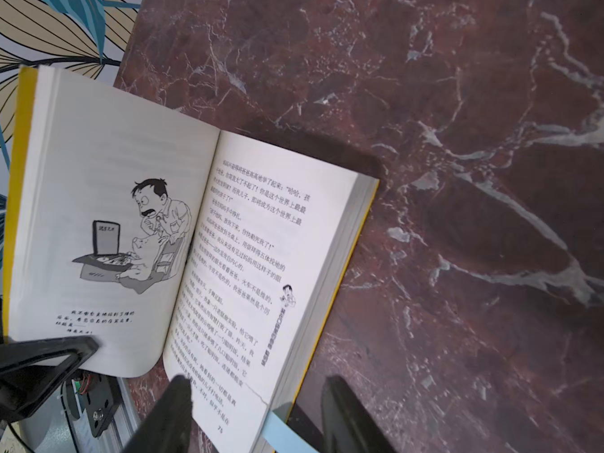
Question: Pixel column 6, row 411 or pixel column 537, row 318, farther from camera?
Answer: pixel column 6, row 411

Question: From the camera's point of view, is pixel column 245, row 167 or pixel column 384, row 420 farther away?
Answer: pixel column 245, row 167

Question: Tell me the distance from the viewpoint to pixel column 289, row 252.
Answer: roughly 0.200 m

Question: Tell me the distance between pixel column 88, row 252 and pixel column 384, row 420.
Answer: roughly 0.206 m

Question: What distance separates pixel column 537, row 318 from pixel column 289, row 252?
Answer: roughly 0.124 m

Question: Pixel column 288, row 386 — depth?
Answer: roughly 0.207 m

Question: how about pixel column 88, row 252, is it farther than 0.09 m from the camera
(Y/N)
Answer: Y

Question: Tell me how far it is between pixel column 245, row 167 and pixel column 288, row 386.
Answer: roughly 0.145 m

